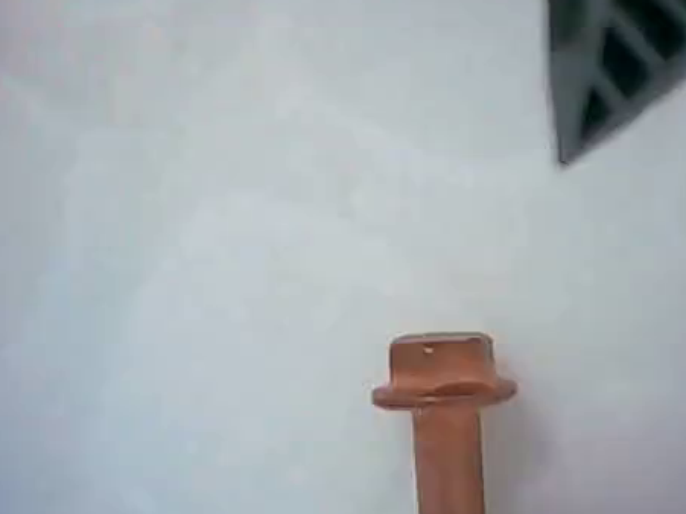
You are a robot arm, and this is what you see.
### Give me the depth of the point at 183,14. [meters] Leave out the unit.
0.135

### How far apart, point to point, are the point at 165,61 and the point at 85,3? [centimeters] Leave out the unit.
2.1

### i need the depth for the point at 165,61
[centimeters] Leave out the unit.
13.4

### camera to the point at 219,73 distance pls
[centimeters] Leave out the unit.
13.1

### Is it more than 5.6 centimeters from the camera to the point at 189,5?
yes

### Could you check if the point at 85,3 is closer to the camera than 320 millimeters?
yes

